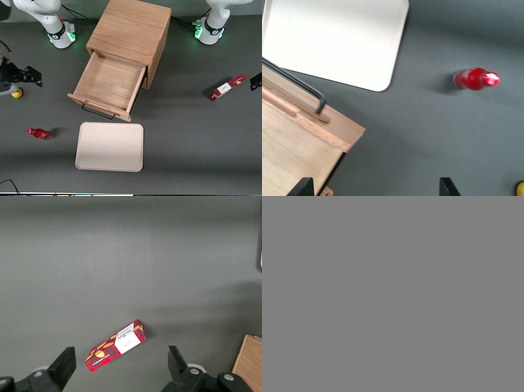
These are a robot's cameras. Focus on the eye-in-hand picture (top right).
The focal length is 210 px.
Prompt: what is distance of point (322, 146) to the camera
A: 406 millimeters B: 575 millimeters
Response: A

Prompt: What is the distance between point (331, 147) and point (312, 187), measured point to point?
A: 140 millimeters B: 280 millimeters
Response: B

Prompt: Distance from camera to point (353, 56) minus distance to point (312, 187): what is it?
A: 726 millimeters B: 1791 millimeters C: 1140 millimeters D: 462 millimeters
Response: D

Prompt: how far is point (470, 182) from point (276, 192) in real life
A: 926 millimeters B: 511 millimeters
Response: B

Prompt: Could you tell me how far apart point (353, 56) and point (322, 146) really are?
A: 285 millimeters B: 133 millimeters C: 29 millimeters D: 62 millimeters
Response: A

Prompt: What is the range offset of point (333, 51) behind point (331, 147)?
A: 193 millimeters B: 327 millimeters
Response: A

